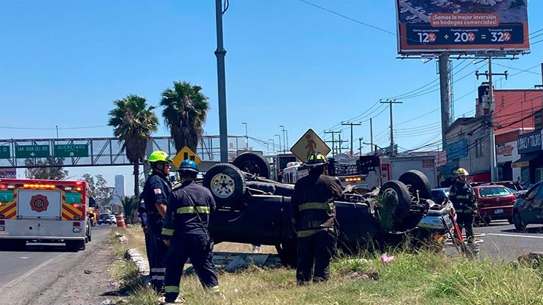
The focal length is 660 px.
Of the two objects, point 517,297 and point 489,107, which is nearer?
point 517,297

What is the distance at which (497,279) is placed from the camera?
5835mm

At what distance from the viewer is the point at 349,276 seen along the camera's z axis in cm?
800

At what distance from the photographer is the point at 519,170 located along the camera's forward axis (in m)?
43.4

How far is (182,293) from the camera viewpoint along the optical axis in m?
8.12

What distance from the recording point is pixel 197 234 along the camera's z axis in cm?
751

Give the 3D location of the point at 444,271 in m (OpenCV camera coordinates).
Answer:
(1.82, 1.26, 6.95)

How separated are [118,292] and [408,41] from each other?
4200cm

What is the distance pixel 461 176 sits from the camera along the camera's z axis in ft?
41.0

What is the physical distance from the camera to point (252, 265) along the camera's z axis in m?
10.4

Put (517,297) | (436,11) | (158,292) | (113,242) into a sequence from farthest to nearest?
(436,11), (113,242), (158,292), (517,297)

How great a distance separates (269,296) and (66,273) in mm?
8283

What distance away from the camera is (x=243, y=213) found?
10.6 meters

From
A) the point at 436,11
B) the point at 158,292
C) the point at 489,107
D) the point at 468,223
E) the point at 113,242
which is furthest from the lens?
the point at 436,11

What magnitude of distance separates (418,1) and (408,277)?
44.9 meters

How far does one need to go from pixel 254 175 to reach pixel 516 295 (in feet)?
23.8

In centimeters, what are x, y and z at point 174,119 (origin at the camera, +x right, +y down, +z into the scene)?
(-538, -183, 3654)

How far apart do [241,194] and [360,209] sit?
1889 millimetres

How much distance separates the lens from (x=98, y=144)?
170 feet

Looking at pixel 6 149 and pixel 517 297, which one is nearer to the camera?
pixel 517 297

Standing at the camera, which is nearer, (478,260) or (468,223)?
(478,260)

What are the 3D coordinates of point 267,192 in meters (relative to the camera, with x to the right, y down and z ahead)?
(-0.07, 0.67, 10.98)

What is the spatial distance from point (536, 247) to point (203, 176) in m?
6.38
